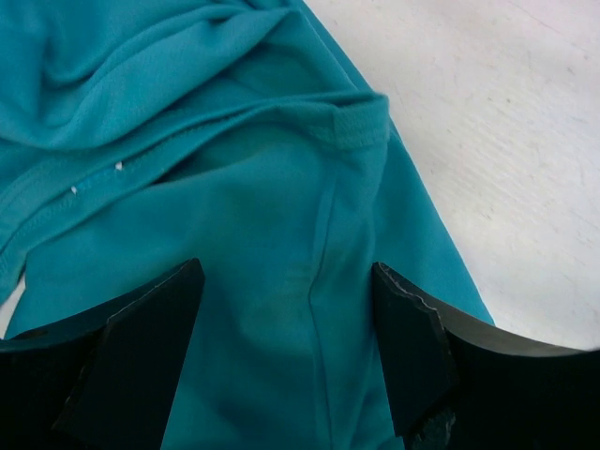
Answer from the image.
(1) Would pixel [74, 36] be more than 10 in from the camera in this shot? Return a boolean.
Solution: false
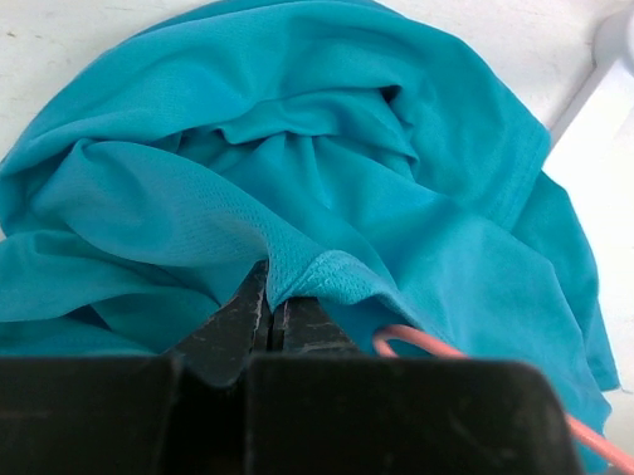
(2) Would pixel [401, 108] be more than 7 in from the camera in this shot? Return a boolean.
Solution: true
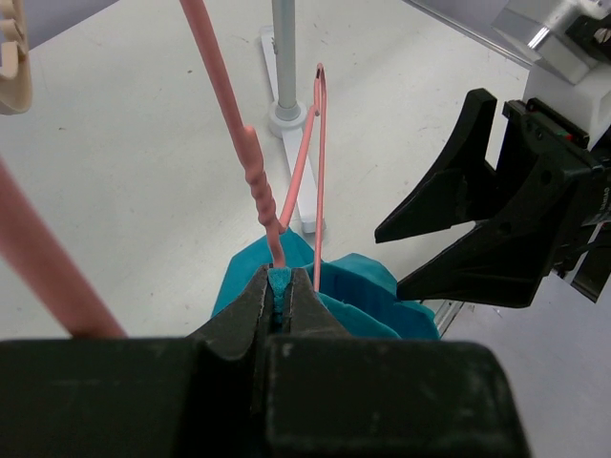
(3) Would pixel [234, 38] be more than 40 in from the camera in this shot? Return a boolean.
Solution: false
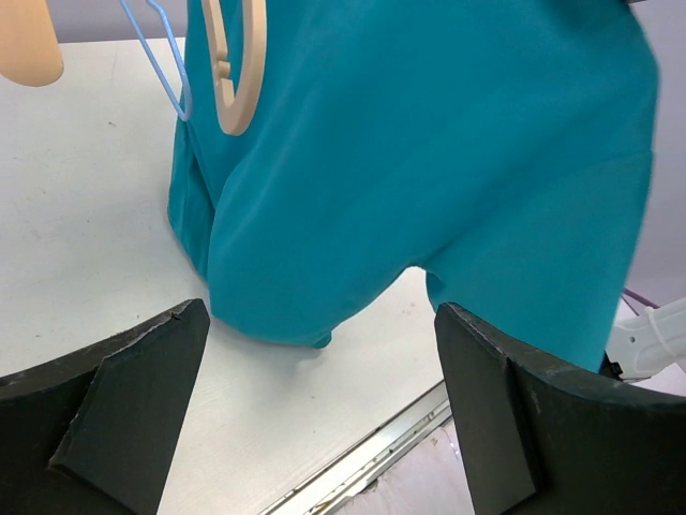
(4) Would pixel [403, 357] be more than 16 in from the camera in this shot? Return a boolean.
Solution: true
